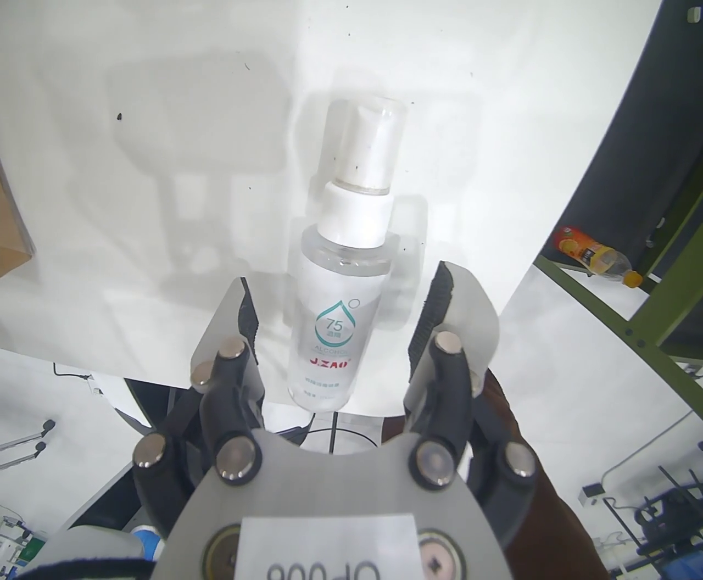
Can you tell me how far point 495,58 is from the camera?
8.7cm

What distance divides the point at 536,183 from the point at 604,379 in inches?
60.43

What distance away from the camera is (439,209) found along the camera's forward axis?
0.380 feet

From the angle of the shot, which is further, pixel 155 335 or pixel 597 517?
pixel 597 517

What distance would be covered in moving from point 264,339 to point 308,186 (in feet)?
0.321

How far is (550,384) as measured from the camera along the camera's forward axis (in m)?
1.098

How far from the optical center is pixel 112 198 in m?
0.119

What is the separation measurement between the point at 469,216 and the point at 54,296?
243mm

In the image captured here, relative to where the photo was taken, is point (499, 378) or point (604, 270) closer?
point (604, 270)

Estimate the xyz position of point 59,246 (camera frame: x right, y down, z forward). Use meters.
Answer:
(-0.155, -0.018, 0.134)

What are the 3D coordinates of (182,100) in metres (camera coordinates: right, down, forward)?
(-0.063, -0.069, 0.098)

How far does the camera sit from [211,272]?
140mm

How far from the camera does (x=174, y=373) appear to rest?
0.186 meters

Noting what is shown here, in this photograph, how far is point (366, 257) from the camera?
101 millimetres

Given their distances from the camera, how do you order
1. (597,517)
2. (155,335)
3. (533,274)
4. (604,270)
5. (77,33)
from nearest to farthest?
(77,33) < (155,335) < (604,270) < (533,274) < (597,517)

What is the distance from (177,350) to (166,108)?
14.3 cm

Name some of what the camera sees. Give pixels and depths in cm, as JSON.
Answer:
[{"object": "orange drink bottle", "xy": [596, 256], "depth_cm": 54.8}, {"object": "spray bottle", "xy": [341, 259], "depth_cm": 9.8}]

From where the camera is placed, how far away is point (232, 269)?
0.138 metres
